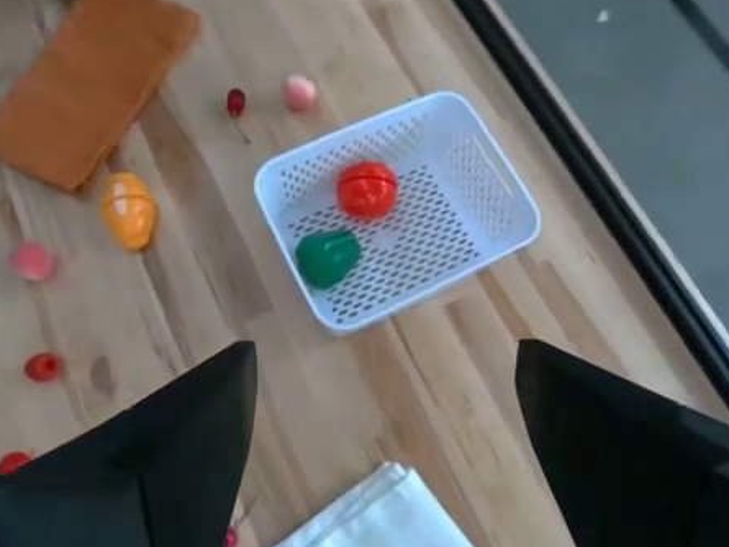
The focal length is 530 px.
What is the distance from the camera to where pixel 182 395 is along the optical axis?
7.8cm

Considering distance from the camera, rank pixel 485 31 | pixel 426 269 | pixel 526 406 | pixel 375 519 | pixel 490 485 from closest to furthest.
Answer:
pixel 526 406 → pixel 375 519 → pixel 490 485 → pixel 426 269 → pixel 485 31

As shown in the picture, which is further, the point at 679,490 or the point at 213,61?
the point at 213,61

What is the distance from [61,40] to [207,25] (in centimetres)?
14.6

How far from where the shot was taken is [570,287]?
499 millimetres

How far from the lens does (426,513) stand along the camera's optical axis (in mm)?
412

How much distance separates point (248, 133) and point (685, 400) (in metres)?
0.469

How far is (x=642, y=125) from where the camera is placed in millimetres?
1632

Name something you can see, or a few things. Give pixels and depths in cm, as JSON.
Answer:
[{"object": "red tomato-like ball", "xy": [366, 190], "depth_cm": 45.4}]

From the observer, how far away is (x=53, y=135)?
19.13 inches

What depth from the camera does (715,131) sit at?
5.413ft

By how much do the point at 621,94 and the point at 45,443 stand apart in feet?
5.794

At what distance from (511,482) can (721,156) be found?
63.03 inches

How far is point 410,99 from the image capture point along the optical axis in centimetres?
54.6

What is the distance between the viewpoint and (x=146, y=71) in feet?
1.703

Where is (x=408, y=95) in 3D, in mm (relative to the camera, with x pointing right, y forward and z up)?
(45, 548, 182)

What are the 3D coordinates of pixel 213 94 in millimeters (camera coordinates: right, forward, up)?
(-152, 527, 180)

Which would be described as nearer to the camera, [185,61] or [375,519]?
[375,519]
